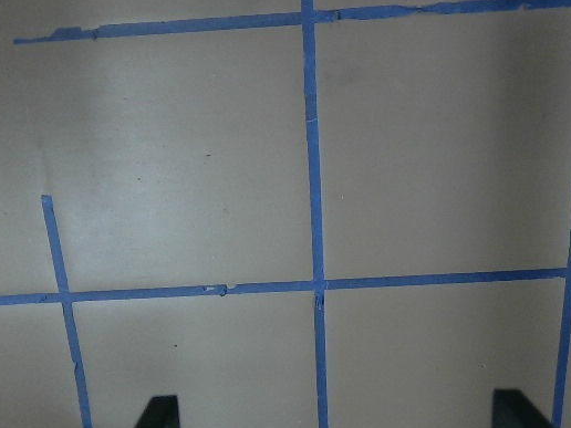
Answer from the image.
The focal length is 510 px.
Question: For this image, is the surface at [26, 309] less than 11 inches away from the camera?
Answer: No.

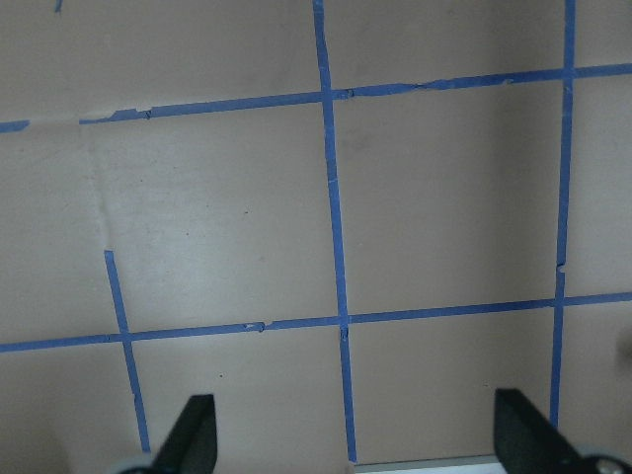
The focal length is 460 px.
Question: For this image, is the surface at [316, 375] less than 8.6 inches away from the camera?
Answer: No.

